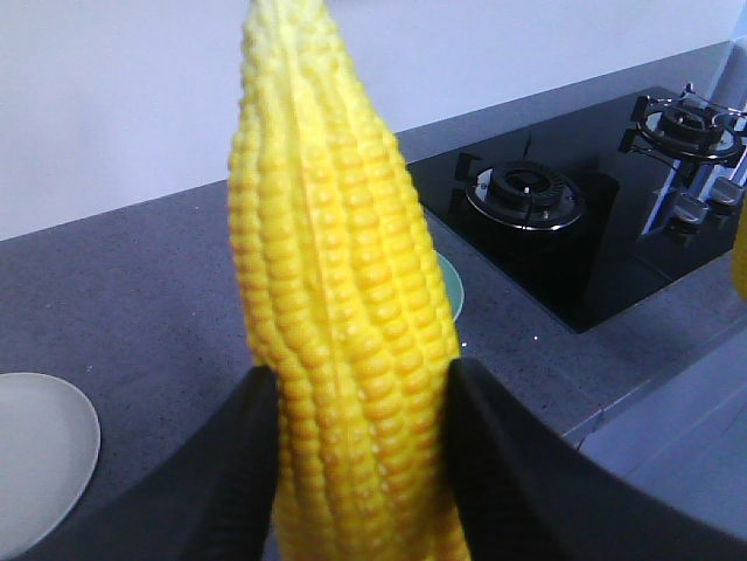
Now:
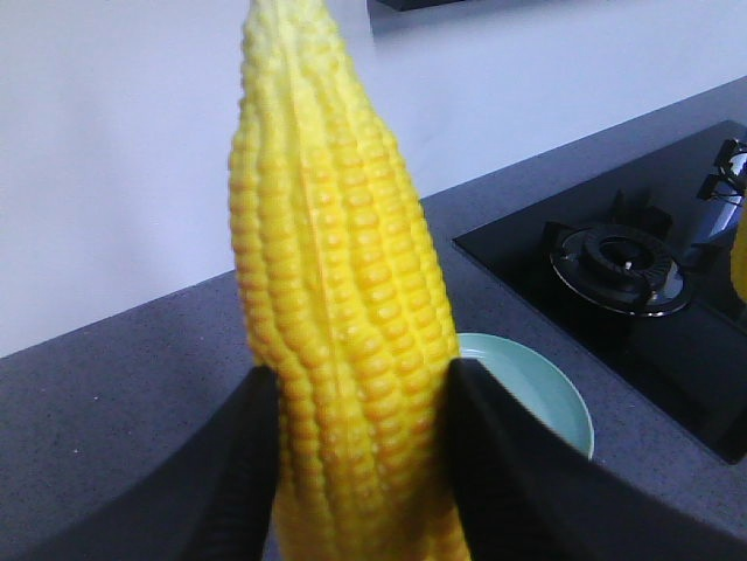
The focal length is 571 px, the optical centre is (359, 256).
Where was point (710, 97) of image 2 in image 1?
[643, 68]
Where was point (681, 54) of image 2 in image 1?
[610, 26]
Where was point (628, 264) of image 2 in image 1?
[527, 189]
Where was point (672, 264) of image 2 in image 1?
[566, 189]
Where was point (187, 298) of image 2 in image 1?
[154, 208]
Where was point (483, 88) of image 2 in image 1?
[416, 44]
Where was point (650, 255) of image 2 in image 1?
[547, 182]
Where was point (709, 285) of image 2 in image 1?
[598, 210]
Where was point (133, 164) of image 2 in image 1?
[106, 85]
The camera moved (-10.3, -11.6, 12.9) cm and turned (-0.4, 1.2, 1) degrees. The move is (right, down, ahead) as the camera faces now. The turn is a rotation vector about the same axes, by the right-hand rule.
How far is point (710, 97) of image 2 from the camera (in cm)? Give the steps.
In image 1: (643, 68)
Lens distortion: small
With the camera's turn undone = (643, 68) rotated by (0.4, -1.2, -1) degrees = (626, 61)
Shift in x = 626 - 710 = -84 px
Pixels from centre = 626 - 359 = 267 px
Depth = (focal length * move right - pixels from centre * move ahead) / shift = (571 * (-10.3) - 267 * 12.9) / (-84) = (-5881.3 - 3444.3) / (-84) = -9325.6 / (-84) = 111.0 cm
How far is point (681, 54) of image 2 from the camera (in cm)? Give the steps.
In image 1: (610, 26)
Lens distortion: small
With the camera's turn undone = (610, 26) rotated by (0.4, -1.2, -1) degrees = (593, 19)
Shift in x = 593 - 681 = -88 px
Pixels from centre = 593 - 359 = 234 px
Depth = (focal length * move right - pixels from centre * move ahead) / shift = (571 * (-10.3) - 234 * 12.9) / (-88) = (-5881.3 - 3018.6) / (-88) = -8899.9 / (-88) = 101.1 cm
